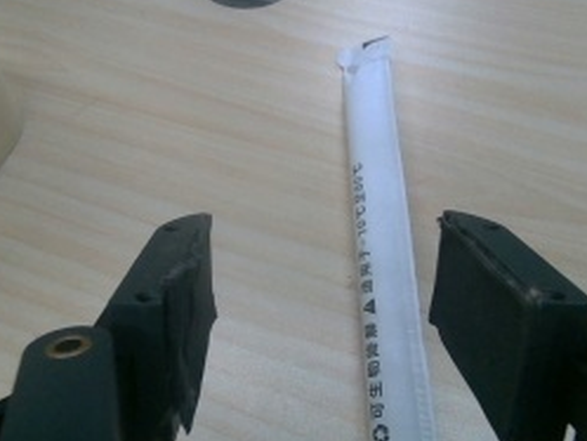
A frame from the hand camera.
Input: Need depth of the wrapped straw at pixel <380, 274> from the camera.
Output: I'd estimate 6.5 in.
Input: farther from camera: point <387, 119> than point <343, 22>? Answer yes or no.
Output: No.
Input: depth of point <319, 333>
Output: It's about 6.4 in away.
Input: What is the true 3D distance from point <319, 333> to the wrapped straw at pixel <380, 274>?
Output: Somewhere around 1.1 in.
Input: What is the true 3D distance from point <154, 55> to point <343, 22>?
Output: Estimated: 3.5 in.
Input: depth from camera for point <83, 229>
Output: 7.1 in, roughly.
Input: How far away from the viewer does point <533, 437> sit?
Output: The camera is 3.1 in from point <533, 437>.
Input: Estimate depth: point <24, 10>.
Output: It's about 9.6 in away.
